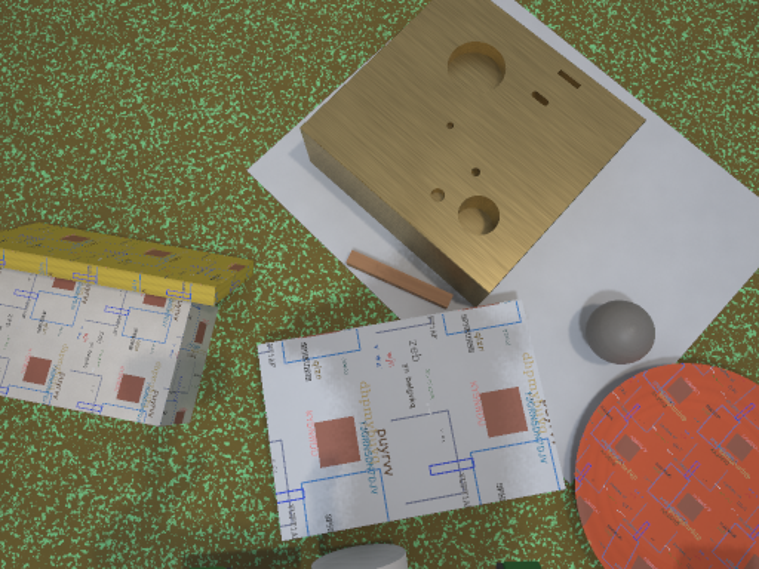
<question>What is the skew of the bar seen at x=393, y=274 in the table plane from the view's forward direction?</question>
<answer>62°</answer>
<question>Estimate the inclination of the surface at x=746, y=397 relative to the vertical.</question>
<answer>67°</answer>
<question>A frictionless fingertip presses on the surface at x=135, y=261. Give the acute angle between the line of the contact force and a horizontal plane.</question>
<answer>28°</answer>
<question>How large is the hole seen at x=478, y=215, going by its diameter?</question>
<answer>3 cm</answer>
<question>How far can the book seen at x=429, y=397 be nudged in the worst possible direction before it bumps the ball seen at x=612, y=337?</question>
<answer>4 cm</answer>
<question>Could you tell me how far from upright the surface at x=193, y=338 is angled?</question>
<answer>0°</answer>
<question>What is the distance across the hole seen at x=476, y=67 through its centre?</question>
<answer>4 cm</answer>
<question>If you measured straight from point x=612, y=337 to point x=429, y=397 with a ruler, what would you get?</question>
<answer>12 cm</answer>
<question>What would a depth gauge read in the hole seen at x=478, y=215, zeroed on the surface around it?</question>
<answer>2 cm</answer>
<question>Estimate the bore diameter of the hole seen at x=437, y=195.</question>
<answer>1 cm</answer>
